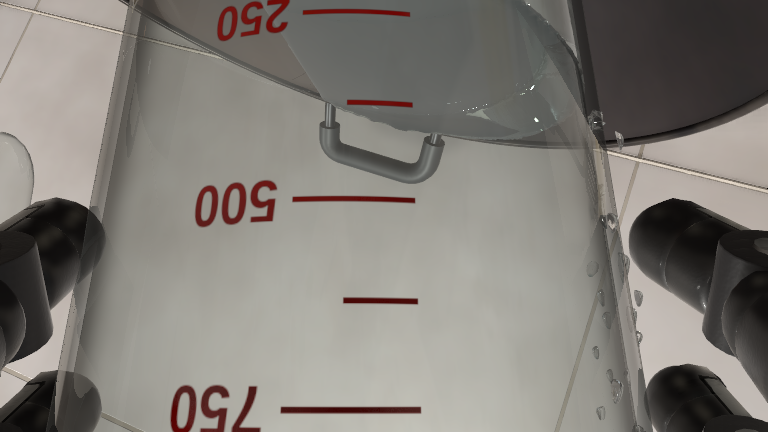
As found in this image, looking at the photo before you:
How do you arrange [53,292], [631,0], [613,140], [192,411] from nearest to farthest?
[192,411] → [53,292] → [631,0] → [613,140]

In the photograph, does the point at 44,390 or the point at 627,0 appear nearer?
the point at 44,390

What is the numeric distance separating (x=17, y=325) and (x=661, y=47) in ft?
0.896

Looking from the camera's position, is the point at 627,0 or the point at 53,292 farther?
the point at 627,0

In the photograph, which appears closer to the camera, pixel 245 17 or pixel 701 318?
pixel 245 17

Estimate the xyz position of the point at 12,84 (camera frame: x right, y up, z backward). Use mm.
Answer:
(-341, 121, -620)

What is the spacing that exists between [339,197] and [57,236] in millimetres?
54

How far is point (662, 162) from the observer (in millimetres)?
461

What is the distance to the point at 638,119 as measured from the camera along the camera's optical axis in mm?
317

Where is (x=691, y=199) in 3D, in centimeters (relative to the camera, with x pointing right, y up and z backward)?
(20.5, 1.1, -45.0)

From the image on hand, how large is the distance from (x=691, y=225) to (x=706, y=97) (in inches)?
7.27

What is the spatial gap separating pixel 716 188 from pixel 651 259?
0.371m

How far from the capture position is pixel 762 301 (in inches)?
3.66

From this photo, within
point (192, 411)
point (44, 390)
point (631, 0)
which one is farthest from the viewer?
point (631, 0)

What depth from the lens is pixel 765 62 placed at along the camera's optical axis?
239 millimetres

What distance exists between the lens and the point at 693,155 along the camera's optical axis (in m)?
0.457

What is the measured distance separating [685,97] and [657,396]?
18.8 cm

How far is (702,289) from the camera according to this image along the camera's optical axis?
0.109 meters

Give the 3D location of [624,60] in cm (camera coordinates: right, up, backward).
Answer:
(11.1, 7.2, -31.2)

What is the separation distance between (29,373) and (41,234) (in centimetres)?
49.6

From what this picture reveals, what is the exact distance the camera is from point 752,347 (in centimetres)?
9.1

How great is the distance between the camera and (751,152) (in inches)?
17.67

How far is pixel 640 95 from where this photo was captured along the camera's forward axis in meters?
0.311
